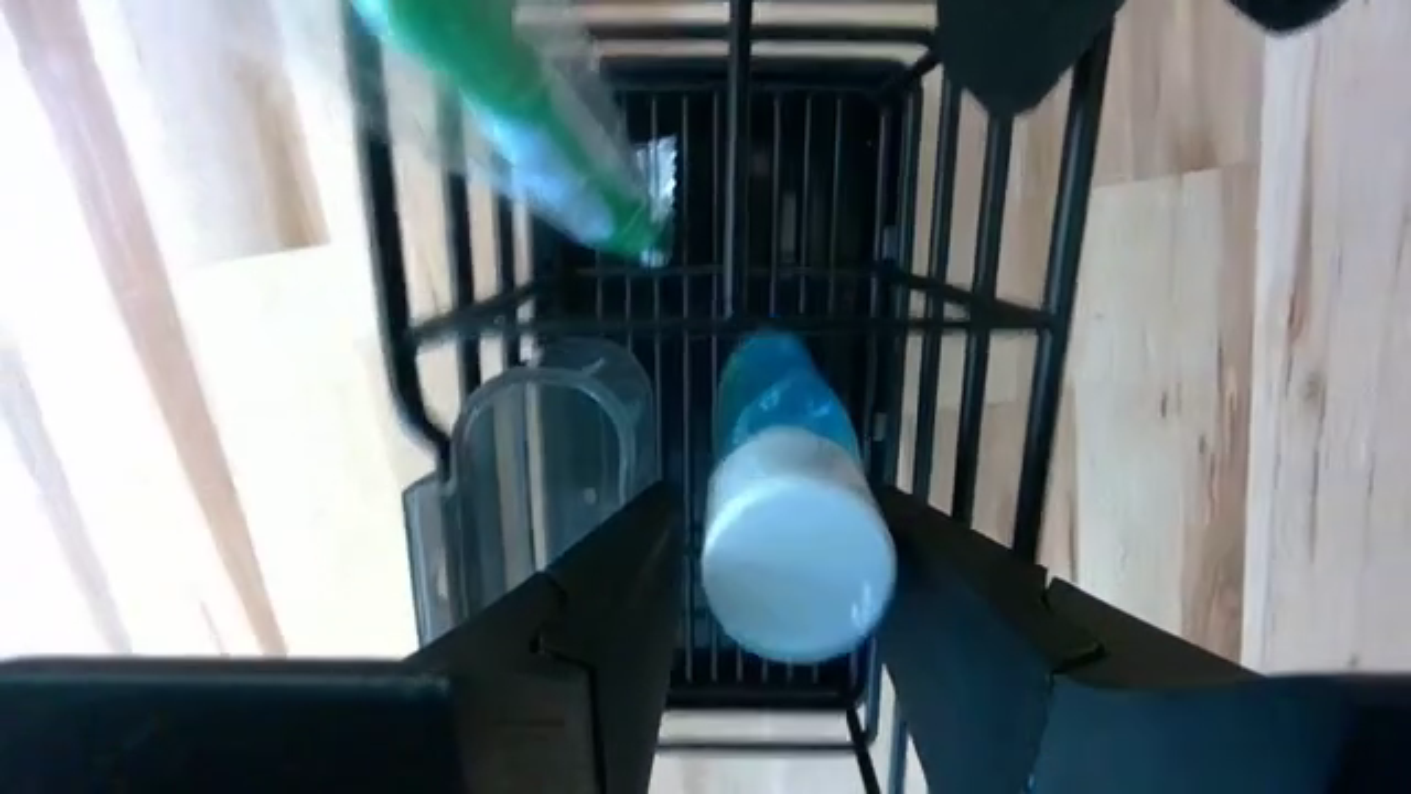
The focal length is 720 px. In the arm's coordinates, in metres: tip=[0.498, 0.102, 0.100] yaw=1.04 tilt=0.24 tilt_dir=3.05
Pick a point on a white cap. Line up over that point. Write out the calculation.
White cap: pixel (799, 570)
Where the gripper would land: (776, 528)
Gap right in the picture ≈ 0.003 m
Gap up in the picture ≈ 0.004 m
Picture right, in the arm's axes = (cos(yaw), sin(yaw)) = (cos(1.04), sin(1.04)) = (0.506, 0.862)
Picture up, in the arm's axes = (-sin(yaw), cos(yaw)) = (-0.862, 0.506)
Move = gap right × picture right + gap up × picture up = 0.003 × (0.506, 0.862) + 0.004 × (-0.862, 0.506) = (-0.002, 0.005) m
Target = tip + move = (0.498, 0.102) + (-0.002, 0.005) = (0.496, 0.107) m
Length of the move = √((-0.002)² + 0.005²) = 0.005 m
Already lined up (within 0.02 m)? 0.005 < 0.02, so yes
